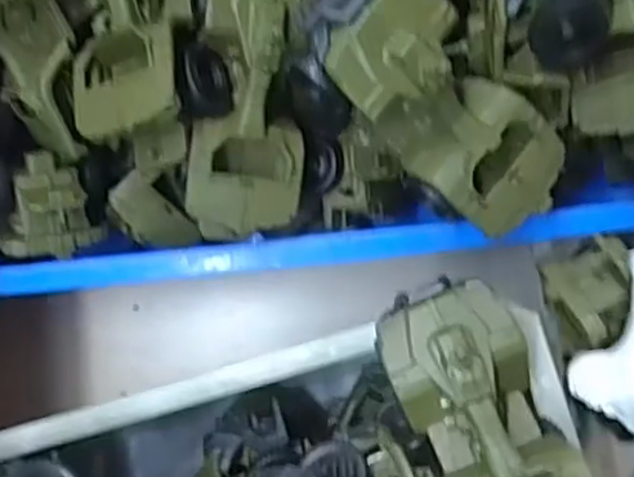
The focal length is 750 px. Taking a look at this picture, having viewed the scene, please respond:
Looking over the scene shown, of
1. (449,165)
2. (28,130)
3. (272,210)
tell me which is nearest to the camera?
(449,165)

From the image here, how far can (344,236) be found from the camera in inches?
21.84

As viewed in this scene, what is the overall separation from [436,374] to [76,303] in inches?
15.78

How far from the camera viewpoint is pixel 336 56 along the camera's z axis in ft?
1.366

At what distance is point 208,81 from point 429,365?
232mm

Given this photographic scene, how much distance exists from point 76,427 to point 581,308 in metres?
0.342

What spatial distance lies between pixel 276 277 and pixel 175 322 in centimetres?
10.1

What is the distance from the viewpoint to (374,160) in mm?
524

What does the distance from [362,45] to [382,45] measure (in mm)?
11

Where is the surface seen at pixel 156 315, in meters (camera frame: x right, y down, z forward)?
(-0.147, 0.070, 0.682)

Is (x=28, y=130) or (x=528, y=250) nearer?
(x=28, y=130)

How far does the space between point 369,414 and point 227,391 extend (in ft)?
0.444

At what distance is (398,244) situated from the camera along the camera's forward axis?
0.542m

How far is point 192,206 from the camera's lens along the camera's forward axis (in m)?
0.493

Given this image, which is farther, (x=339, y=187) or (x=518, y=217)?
(x=339, y=187)

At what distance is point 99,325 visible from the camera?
2.239ft

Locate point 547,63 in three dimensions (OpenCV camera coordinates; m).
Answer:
(0.141, -0.107, 0.466)

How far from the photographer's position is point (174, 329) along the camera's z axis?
2.234 ft

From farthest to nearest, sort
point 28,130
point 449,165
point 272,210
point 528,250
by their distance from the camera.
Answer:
point 528,250, point 28,130, point 272,210, point 449,165

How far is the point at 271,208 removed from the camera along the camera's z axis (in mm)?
510

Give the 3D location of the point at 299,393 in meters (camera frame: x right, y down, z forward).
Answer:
(-0.015, 0.135, 0.643)

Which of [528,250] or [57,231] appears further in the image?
[528,250]

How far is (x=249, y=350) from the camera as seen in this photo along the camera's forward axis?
2.249 ft
